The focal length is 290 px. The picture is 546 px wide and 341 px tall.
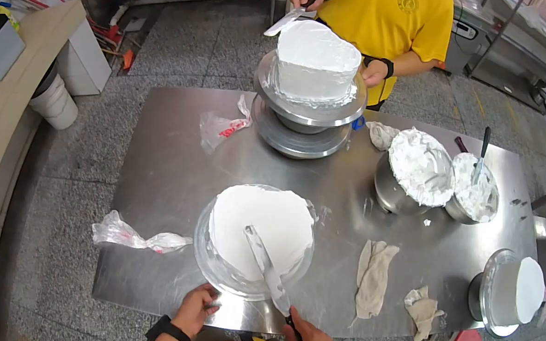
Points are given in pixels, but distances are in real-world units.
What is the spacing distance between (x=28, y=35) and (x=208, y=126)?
1.437 m

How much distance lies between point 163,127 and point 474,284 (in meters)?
1.214

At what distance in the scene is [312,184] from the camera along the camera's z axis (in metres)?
0.889

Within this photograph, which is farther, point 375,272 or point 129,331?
point 129,331

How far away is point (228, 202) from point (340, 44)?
0.453 m

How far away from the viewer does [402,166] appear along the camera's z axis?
30.29 inches

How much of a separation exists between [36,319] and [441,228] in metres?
2.159

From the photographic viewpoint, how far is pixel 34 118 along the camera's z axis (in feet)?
4.898

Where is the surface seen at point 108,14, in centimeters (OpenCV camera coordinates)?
(-147.5, -153.8, 205.6)

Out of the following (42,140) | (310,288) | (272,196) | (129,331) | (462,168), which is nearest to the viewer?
(272,196)

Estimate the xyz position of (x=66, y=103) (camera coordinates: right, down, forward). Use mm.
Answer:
(-1438, -522, 1591)

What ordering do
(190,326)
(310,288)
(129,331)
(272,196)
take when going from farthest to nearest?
(129,331)
(310,288)
(272,196)
(190,326)

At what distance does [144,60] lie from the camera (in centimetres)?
201.3

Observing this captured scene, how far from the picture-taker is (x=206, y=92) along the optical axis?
964 millimetres

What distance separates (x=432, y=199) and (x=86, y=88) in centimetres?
216.1

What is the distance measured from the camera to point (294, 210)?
59.8 centimetres

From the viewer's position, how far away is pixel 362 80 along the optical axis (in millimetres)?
713

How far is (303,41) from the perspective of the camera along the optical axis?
612 mm

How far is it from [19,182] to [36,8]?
4.248 feet

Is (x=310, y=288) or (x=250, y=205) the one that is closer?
(x=250, y=205)

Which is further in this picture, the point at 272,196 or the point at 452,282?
the point at 452,282

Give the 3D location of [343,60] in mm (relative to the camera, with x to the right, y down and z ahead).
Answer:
(162, -247, 593)

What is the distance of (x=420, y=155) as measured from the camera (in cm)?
78.6
